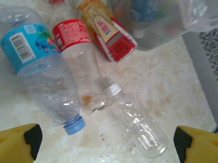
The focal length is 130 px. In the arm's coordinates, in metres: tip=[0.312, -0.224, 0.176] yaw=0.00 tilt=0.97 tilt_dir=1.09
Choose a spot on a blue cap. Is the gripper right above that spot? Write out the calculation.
Blue cap: at (74, 125)
Going straight down, the gripper lands at: (53, 131)
Offset right in the image: about 0.018 m
Offset up in the image: about 0.010 m
Image right, in the arm's axes = (cos(yaw), sin(yaw)) = (cos(0.00), sin(0.00)) = (1.000, 0.000)
Image up, in the arm's axes = (-sin(yaw), cos(yaw)) = (0.000, 1.000)
Move = offset right * image right + offset up * image up = 0.018 * (1.000, 0.000) + 0.010 * (0.000, 1.000) = (0.018, 0.010) m
Goal = tip + move = (0.312, -0.224) + (0.018, 0.010) = (0.330, -0.214) m
Distance to move = sqrt(0.018^2 + 0.010^2) = 0.021 m
Lined up (within 0.02 m)? 0.021 >= 0.02, so no
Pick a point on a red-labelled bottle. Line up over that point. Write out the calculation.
Red-labelled bottle: at (80, 67)
Going straight down, the gripper lands at: (53, 131)
Offset right in the image: about 0.035 m
Offset up in the image: about 0.127 m
Image right, in the arm's axes = (cos(yaw), sin(yaw)) = (cos(0.00), sin(0.00)) = (1.000, 0.000)
Image up, in the arm's axes = (-sin(yaw), cos(yaw)) = (0.000, 1.000)
Move = offset right * image right + offset up * image up = 0.035 * (1.000, 0.000) + 0.127 * (0.000, 1.000) = (0.035, 0.127) m
Goal = tip + move = (0.312, -0.224) + (0.035, 0.127) = (0.347, -0.097) m
Distance to move = sqrt(0.035^2 + 0.127^2) = 0.132 m
Lined up to begin with (within 0.02 m)? 0.132 >= 0.02, so no
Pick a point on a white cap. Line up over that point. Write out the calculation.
White cap: at (115, 89)
Going straight down, the gripper lands at: (53, 131)
Offset right in the image: about 0.098 m
Offset up in the image: about 0.081 m
Image right, in the arm's axes = (cos(yaw), sin(yaw)) = (cos(0.00), sin(0.00)) = (1.000, 0.000)
Image up, in the arm's axes = (-sin(yaw), cos(yaw)) = (0.000, 1.000)
Move = offset right * image right + offset up * image up = 0.098 * (1.000, 0.000) + 0.081 * (0.000, 1.000) = (0.098, 0.081) m
Goal = tip + move = (0.312, -0.224) + (0.098, 0.081) = (0.410, -0.143) m
Distance to move = sqrt(0.098^2 + 0.081^2) = 0.127 m
Lined up to begin with (within 0.02 m)? 0.127 >= 0.02, so no
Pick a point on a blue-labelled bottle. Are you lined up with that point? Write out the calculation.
Blue-labelled bottle: at (37, 57)
Going straight down, the gripper lands at: (53, 131)
Offset right in the image: about -0.048 m
Offset up in the image: about 0.090 m
Image right, in the arm's axes = (cos(yaw), sin(yaw)) = (cos(0.00), sin(0.00)) = (1.000, 0.000)
Image up, in the arm's axes = (-sin(yaw), cos(yaw)) = (0.000, 1.000)
Move = offset right * image right + offset up * image up = -0.048 * (1.000, 0.000) + 0.090 * (0.000, 1.000) = (-0.048, 0.090) m
Goal = tip + move = (0.312, -0.224) + (-0.048, 0.090) = (0.264, -0.134) m
Distance to move = sqrt((-0.048)^2 + 0.090^2) = 0.102 m
Lined up (within 0.02 m)? 0.102 >= 0.02, so no
